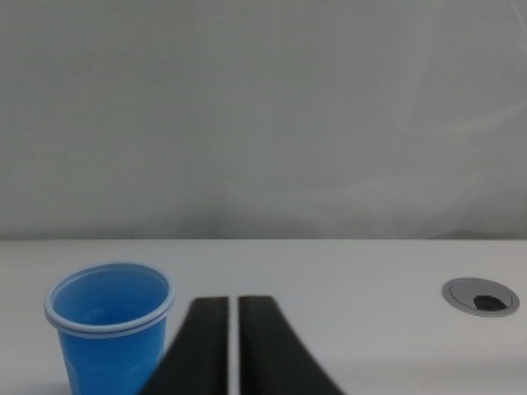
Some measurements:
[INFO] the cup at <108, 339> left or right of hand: Left.
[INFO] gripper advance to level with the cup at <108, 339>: 0.190 meters.
